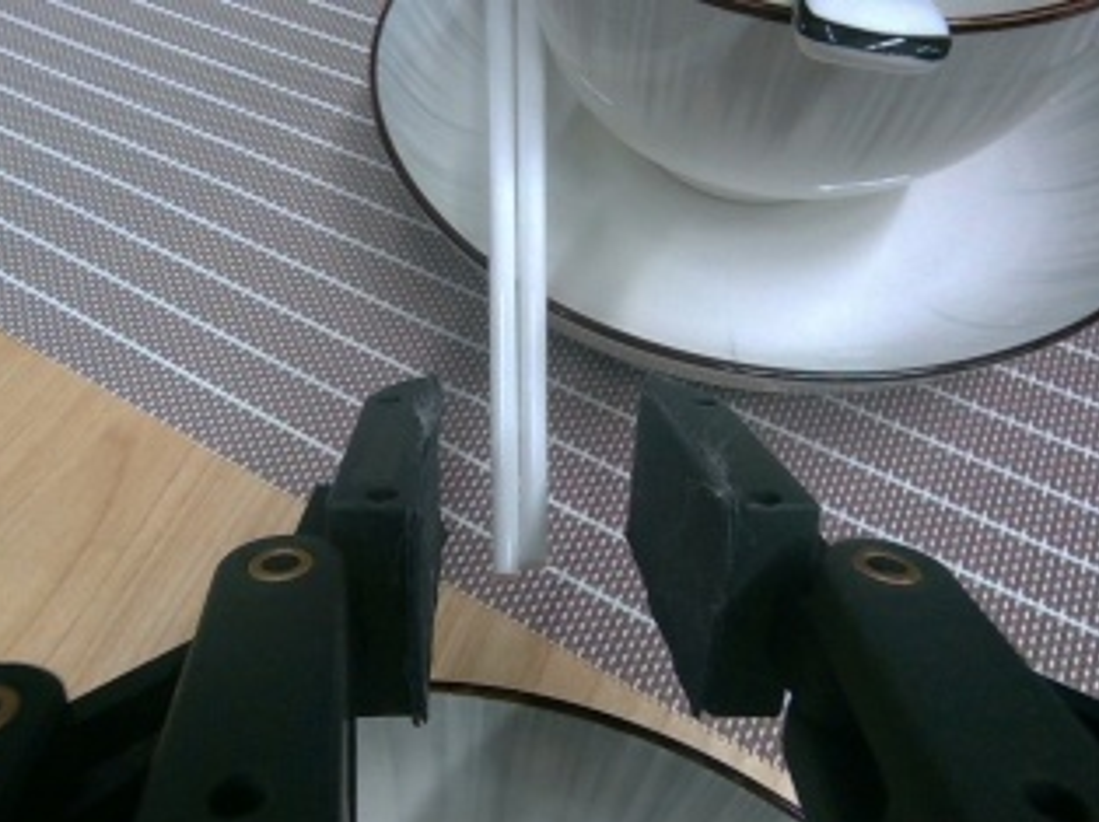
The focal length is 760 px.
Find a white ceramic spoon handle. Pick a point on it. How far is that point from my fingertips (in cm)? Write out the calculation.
Where the fingertips would meet: at (534, 471), depth ≈ 11.4 cm
White ceramic spoon handle: at (887, 36), depth ≈ 8.5 cm
Ahead = object depth − fingertip depth = 8.5 − 11.4 = -2.9 cm
Right of the fingertips ≈ 3.7 cm
Down from the fingertips ≈ -5.1 cm
Straight-line distance = √(ahead² + right² + down²) = √((-2.9)² + 3.7² + (-5.1)²) = 6.9 cm
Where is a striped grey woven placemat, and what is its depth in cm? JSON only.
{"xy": [99, 162], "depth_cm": 20.8}
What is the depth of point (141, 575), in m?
0.153
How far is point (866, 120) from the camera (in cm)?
12.4
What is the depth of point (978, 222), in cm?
17.3
